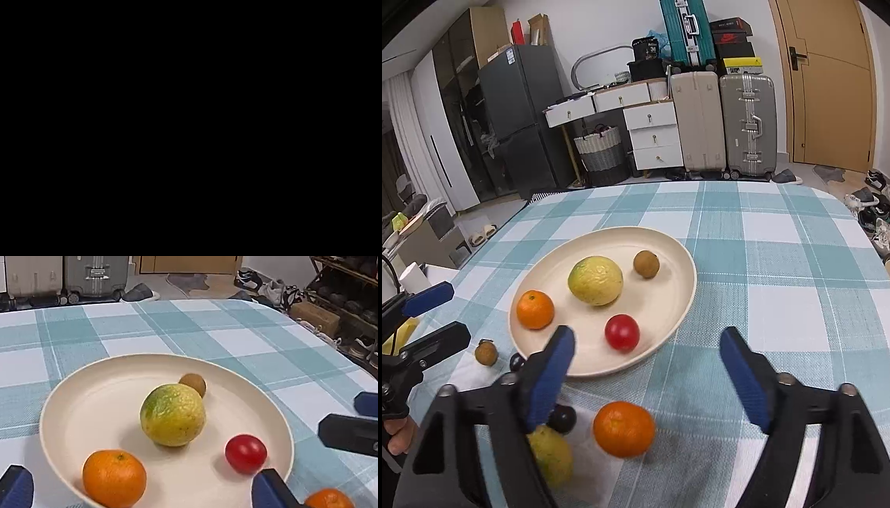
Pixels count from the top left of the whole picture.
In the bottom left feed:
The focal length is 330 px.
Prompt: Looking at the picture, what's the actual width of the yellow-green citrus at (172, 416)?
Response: 2.3 inches

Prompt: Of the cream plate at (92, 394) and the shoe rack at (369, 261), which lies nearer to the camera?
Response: the cream plate

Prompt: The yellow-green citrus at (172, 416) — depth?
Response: 11.0 inches

